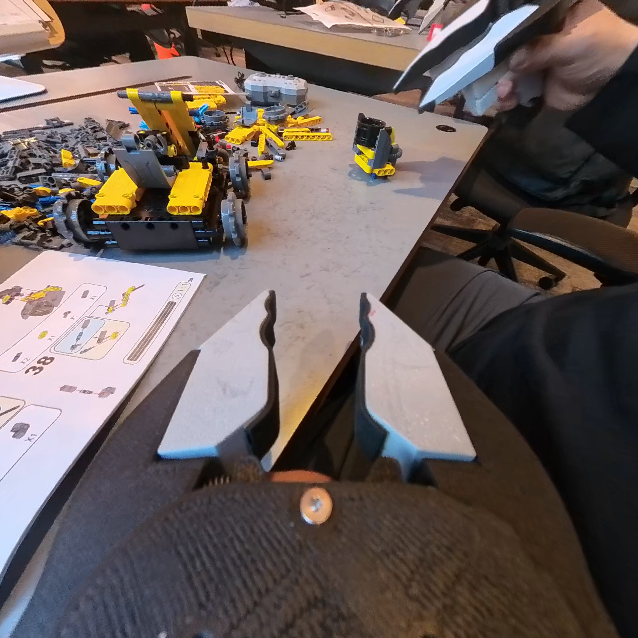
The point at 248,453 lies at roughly 0.069 meters from the camera.
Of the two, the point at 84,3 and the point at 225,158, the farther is the point at 84,3.
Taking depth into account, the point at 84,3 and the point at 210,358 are 2.245 meters apart.
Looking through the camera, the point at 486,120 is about 0.549 meters away.
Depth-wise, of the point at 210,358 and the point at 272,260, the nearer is the point at 210,358.
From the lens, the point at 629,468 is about 0.113 meters away.
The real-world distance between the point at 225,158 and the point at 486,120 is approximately 0.571 meters.
